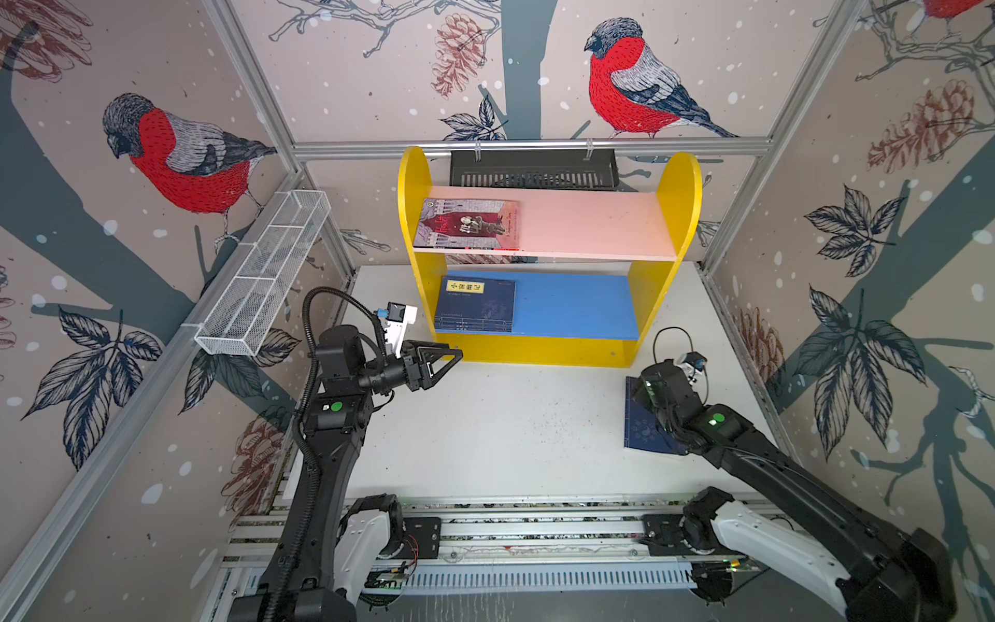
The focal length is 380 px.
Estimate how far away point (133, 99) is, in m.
0.579
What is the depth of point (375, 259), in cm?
124.2
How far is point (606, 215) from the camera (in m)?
0.762
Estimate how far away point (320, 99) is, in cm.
86.8
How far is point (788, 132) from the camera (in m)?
0.897
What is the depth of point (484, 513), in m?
0.780
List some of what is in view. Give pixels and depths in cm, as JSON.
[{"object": "red illustrated book", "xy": [444, 223], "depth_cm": 73.3}, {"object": "yellow pink blue shelf", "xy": [590, 267], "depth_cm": 121.4}, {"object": "black mesh tray", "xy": [498, 169], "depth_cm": 96.8}, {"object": "white wire mesh basket", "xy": [242, 319], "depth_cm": 71.3}]
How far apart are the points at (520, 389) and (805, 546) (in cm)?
58.6
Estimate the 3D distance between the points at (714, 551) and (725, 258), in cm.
81.4
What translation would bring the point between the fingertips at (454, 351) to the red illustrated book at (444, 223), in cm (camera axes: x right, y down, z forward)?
-2.5, -24.4, 3.7
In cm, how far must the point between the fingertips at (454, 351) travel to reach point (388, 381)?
12.9
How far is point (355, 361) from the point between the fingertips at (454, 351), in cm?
17.8
